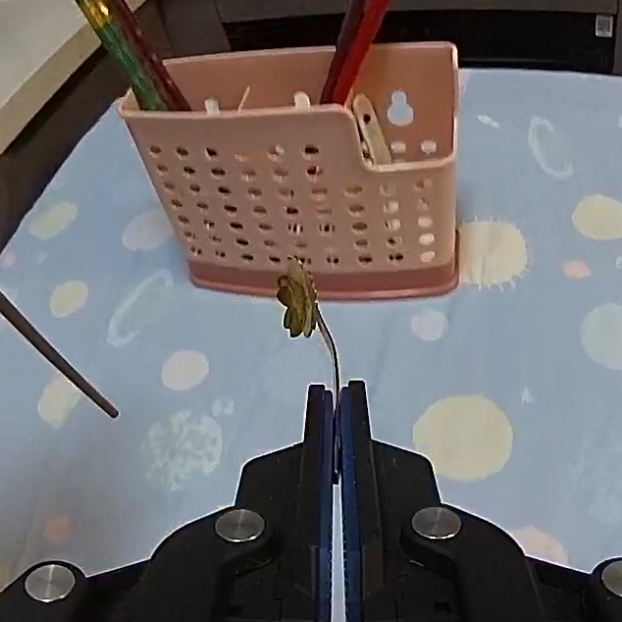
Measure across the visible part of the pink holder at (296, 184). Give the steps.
True size ≈ 12.3 cm
Edge pixels: (286, 49), (294, 255)
Size in the image = √((294 - 286)² + (255 - 49)²) = 206 px
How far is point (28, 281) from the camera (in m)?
0.44
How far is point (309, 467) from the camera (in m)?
0.10
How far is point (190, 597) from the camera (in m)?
0.06
